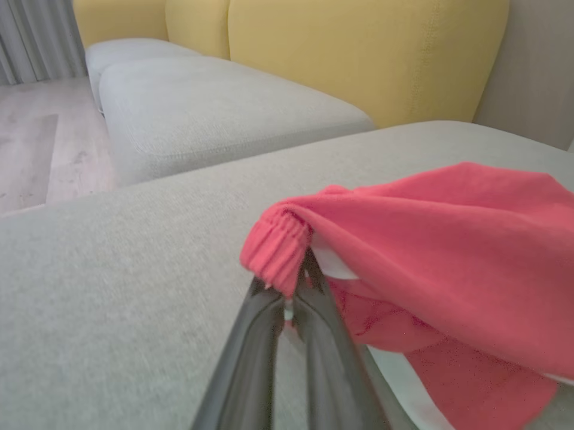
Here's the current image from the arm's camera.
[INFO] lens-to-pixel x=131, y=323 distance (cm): 16.8
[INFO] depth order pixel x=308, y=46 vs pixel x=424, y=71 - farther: pixel x=308, y=46
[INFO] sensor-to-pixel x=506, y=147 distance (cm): 44.5
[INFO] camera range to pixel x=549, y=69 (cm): 68.6
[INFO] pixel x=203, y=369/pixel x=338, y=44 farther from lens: pixel x=338, y=44
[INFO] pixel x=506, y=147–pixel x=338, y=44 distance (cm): 56.5
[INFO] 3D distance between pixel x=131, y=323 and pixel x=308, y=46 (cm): 98.3
